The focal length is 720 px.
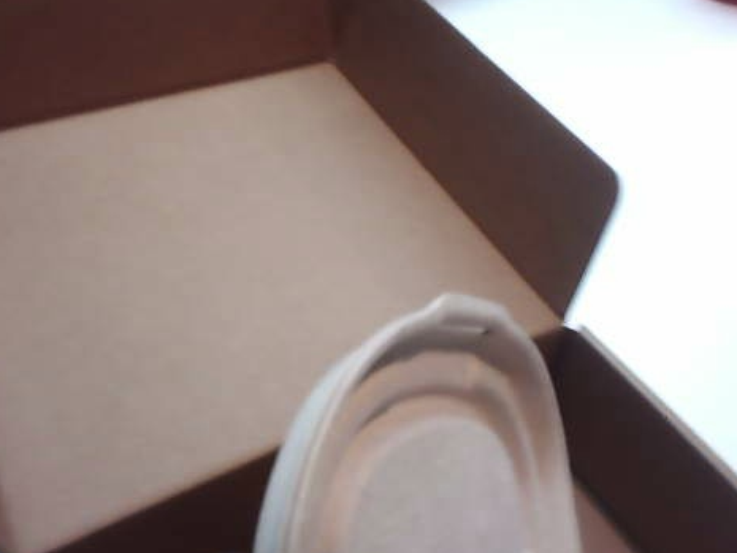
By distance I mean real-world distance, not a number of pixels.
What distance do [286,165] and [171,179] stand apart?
0.049 meters

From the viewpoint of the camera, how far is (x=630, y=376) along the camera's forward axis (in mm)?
261

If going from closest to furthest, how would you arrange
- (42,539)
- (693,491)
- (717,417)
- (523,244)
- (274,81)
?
(42,539) < (693,491) < (523,244) < (717,417) < (274,81)

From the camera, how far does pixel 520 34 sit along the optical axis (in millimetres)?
571

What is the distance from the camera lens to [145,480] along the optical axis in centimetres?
20.6

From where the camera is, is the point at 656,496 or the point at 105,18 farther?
the point at 105,18

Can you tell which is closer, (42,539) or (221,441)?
(42,539)

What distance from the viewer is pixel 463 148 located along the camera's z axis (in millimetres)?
306

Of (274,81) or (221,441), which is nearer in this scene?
(221,441)

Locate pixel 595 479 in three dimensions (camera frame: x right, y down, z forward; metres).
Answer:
(0.088, 0.079, 0.282)

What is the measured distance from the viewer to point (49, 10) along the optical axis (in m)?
0.296

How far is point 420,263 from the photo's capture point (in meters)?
0.285

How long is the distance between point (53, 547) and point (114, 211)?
0.446 ft

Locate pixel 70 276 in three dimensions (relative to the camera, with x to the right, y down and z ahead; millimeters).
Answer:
(-108, 0, 258)

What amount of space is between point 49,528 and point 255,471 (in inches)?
2.34

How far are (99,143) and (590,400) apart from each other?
0.751ft

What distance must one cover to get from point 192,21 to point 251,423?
19.8 cm

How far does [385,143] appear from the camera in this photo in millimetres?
333

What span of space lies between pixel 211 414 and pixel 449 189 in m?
0.147

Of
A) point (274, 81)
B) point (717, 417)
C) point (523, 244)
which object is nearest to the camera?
point (523, 244)

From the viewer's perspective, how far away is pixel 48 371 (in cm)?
22.9

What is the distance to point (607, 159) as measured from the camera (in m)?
0.460

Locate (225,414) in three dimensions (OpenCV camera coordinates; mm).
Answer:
(-45, 44, 226)
